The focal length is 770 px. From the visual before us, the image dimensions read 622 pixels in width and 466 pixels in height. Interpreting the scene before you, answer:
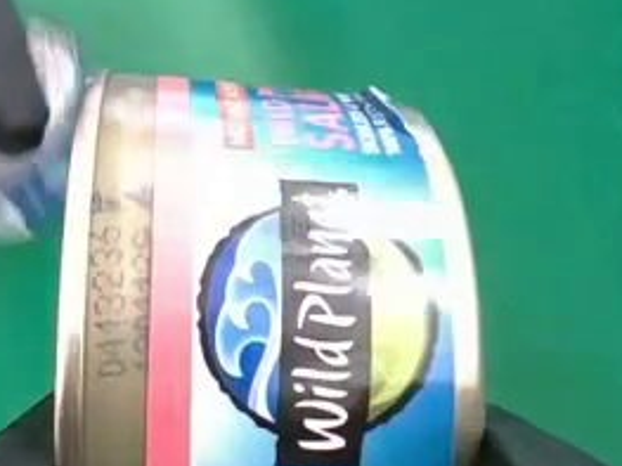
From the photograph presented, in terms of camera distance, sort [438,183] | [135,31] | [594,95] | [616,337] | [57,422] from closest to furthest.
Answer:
[57,422], [438,183], [616,337], [594,95], [135,31]

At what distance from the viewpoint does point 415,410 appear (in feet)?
0.27

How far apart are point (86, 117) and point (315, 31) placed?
0.22m

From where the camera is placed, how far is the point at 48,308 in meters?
0.27

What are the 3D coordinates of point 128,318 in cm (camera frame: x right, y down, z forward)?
(-1.9, 0.9, 7.8)

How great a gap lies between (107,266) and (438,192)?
4.0cm

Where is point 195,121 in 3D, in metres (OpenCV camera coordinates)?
(-0.014, -0.013, 0.093)

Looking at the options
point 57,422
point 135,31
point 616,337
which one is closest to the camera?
point 57,422

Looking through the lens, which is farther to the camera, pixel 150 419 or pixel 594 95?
pixel 594 95

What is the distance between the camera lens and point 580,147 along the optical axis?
0.25 metres

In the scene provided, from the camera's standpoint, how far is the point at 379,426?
8.2cm

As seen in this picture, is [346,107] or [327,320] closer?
[327,320]

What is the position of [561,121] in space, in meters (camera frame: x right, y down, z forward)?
(0.076, -0.034, 0.255)

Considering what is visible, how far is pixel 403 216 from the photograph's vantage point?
91 mm

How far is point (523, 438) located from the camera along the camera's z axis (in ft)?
0.28

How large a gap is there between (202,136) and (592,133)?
0.19m

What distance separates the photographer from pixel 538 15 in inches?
10.92

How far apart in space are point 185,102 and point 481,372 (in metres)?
0.05

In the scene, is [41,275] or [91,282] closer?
[91,282]

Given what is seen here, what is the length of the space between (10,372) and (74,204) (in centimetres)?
20.2

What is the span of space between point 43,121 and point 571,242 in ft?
0.50

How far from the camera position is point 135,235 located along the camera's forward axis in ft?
0.27

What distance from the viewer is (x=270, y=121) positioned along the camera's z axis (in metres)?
0.10
